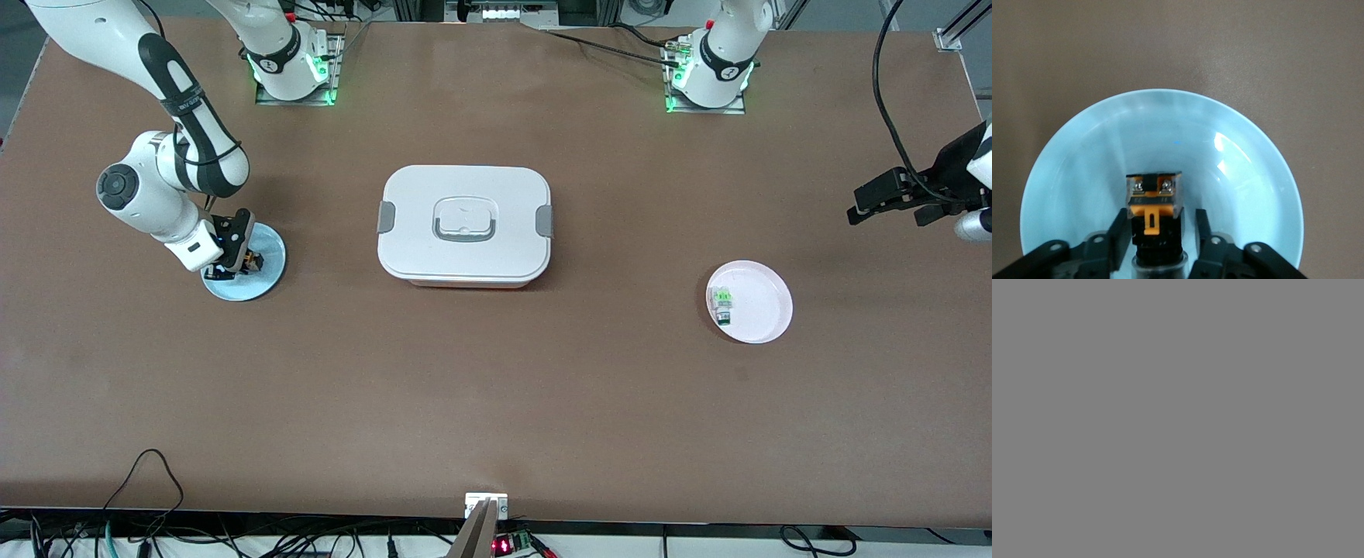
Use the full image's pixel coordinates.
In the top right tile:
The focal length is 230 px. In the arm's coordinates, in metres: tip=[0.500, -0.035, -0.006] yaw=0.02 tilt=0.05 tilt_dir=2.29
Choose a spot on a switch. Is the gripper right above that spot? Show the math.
Switch: at (1154, 200)
Spot straight below the gripper: (1164, 222)
Gap right in the image ≈ -0.002 m
Gap up in the image ≈ 0.030 m
Image right, in the arm's axes = (cos(yaw), sin(yaw)) = (cos(0.02), sin(0.02)) = (1.000, 0.020)
Image up, in the arm's axes = (-sin(yaw), cos(yaw)) = (-0.020, 1.000)
Move = gap right · image right + gap up · image up = -0.002 · (1.000, 0.020) + 0.030 · (-0.020, 1.000) = (-0.003, 0.030) m
New position = tip + move = (0.500, -0.035) + (-0.003, 0.030) = (0.497, -0.005) m
Distance to move = √((-0.003)² + 0.030²) = 0.030 m
Lined up (within 0.02 m)? 0.030 ≥ 0.02, so no
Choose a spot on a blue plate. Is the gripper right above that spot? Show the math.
Blue plate: at (1224, 146)
Spot straight below the gripper: (1164, 222)
Gap right in the image ≈ 0.041 m
Gap up in the image ≈ 0.056 m
Image right, in the arm's axes = (cos(yaw), sin(yaw)) = (cos(0.02), sin(0.02)) = (1.000, 0.020)
Image up, in the arm's axes = (-sin(yaw), cos(yaw)) = (-0.020, 1.000)
Move = gap right · image right + gap up · image up = 0.041 · (1.000, 0.020) + 0.056 · (-0.020, 1.000) = (0.040, 0.057) m
New position = tip + move = (0.500, -0.035) + (0.040, 0.057) = (0.540, 0.022) m
Distance to move = √(0.040² + 0.057²) = 0.070 m
Lined up (within 0.02 m)? 0.070 ≥ 0.02, so no
